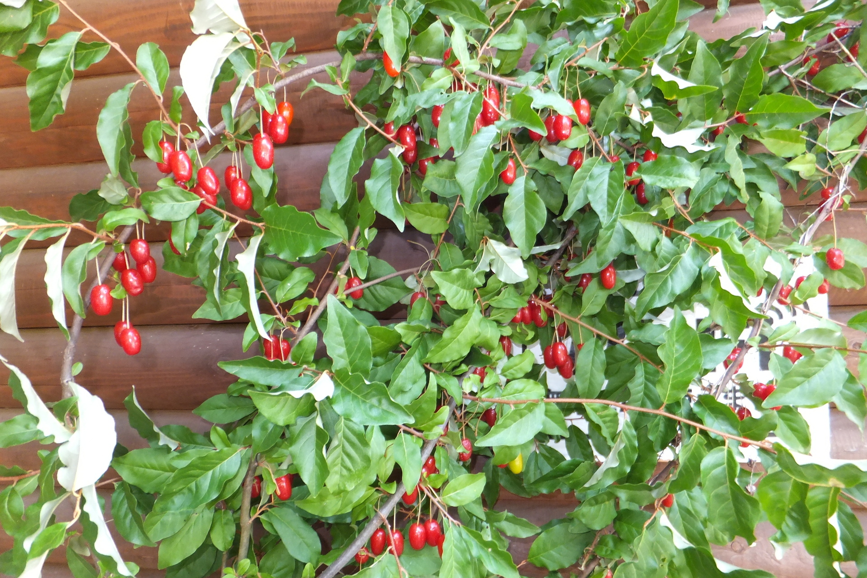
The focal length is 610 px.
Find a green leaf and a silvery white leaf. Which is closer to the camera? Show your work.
Green leaf: at (51, 80), depth: about 46.9 cm
Silvery white leaf: at (86, 443), depth: about 41.2 cm
Comparison: 41.2 < 46.9
Closer: silvery white leaf
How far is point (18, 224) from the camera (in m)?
0.45
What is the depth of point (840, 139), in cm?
55.8
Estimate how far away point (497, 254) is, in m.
0.51
